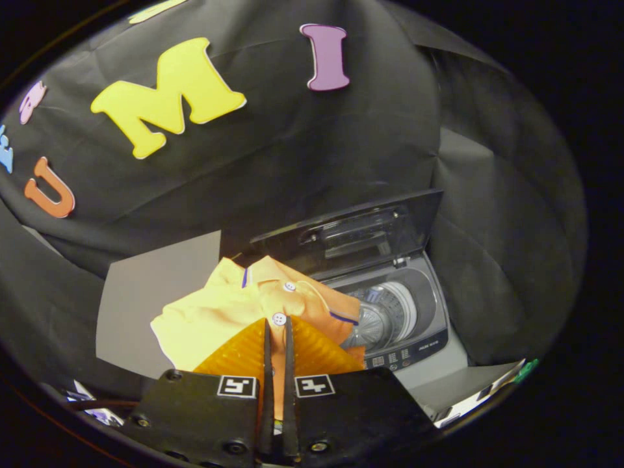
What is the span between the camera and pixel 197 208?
25.13 inches

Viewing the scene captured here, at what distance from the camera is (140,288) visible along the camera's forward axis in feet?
0.868

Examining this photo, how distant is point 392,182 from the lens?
0.780 m

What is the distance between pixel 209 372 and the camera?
0.062 m

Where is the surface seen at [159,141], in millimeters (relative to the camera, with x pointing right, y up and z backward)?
(-372, 277, -372)

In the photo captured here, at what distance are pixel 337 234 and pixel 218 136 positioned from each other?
41.3 cm

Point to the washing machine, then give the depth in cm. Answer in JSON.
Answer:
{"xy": [411, 325], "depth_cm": 43.2}

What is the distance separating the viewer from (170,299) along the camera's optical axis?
0.830 feet

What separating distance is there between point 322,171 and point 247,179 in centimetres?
25.7

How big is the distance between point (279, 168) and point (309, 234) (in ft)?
1.245

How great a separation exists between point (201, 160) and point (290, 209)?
1.345 ft

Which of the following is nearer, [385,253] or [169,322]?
[169,322]

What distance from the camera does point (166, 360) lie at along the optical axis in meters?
0.187

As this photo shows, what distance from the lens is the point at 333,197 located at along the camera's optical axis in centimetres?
84.0

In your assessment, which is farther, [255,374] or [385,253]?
[385,253]

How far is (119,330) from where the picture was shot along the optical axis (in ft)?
0.691

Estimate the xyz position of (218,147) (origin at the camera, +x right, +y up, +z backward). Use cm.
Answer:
(-24.0, 27.1, -47.6)

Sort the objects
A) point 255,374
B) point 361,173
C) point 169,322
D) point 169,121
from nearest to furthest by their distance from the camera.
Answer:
1. point 255,374
2. point 169,322
3. point 169,121
4. point 361,173
